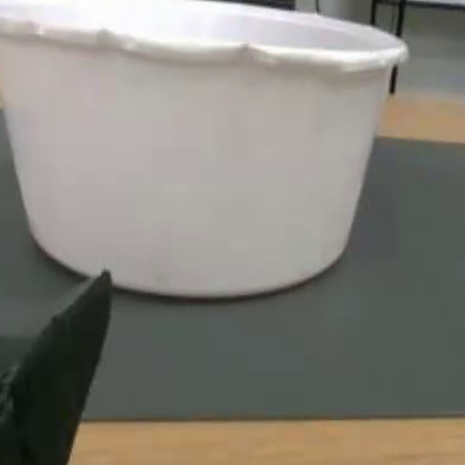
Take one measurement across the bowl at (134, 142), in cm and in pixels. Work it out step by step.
Actual span ~ 18.5 cm
Endpoints: (5, 129), (366, 166)
Apparent span = sqrt((366 - 5)**2 + (166 - 129)**2) = 363 px
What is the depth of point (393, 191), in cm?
46.4
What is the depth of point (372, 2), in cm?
264.2
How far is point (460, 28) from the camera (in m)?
2.956
